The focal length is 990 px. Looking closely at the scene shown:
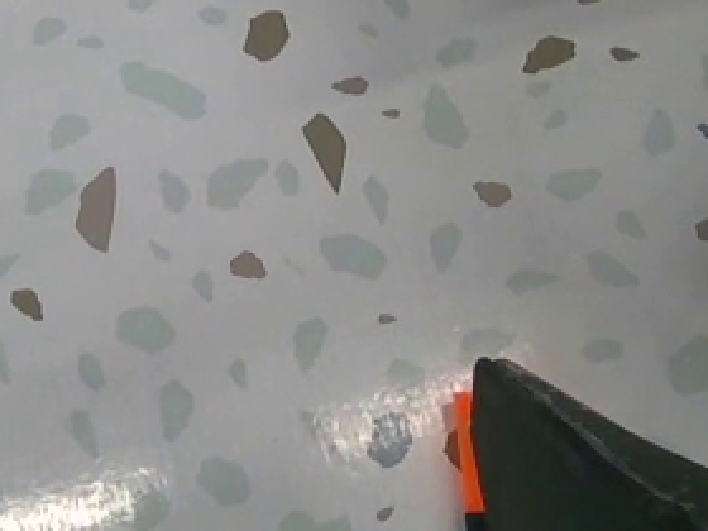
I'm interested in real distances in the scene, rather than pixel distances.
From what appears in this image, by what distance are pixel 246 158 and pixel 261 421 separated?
0.270ft

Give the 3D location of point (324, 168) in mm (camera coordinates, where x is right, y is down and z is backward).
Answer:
(-10, -31, -309)

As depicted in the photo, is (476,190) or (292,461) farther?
(476,190)

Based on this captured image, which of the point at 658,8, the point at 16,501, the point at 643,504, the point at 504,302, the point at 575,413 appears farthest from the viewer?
the point at 658,8

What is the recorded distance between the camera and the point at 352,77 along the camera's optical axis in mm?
319

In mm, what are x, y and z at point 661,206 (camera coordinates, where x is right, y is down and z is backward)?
(92, -18, -312)

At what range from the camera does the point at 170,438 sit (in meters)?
0.28

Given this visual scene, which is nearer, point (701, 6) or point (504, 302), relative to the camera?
point (504, 302)

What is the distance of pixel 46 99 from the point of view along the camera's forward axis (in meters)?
0.31

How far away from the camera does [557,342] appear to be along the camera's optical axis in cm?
29.8

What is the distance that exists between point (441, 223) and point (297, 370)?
6.3 centimetres

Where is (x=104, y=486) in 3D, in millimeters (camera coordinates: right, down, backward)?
(-71, 63, -277)

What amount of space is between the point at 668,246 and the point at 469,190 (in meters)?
0.06

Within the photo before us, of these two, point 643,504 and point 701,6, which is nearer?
point 643,504

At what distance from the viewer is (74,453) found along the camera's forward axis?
27.9cm

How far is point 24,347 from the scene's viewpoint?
0.29 meters

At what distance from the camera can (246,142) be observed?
31.0 centimetres

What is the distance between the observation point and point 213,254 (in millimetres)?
299

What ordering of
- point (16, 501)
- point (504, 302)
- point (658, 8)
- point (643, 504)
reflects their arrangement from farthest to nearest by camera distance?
point (658, 8), point (504, 302), point (16, 501), point (643, 504)

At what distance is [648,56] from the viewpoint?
327 mm

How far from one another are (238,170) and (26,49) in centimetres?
8.4

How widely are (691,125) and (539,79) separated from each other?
0.05 metres
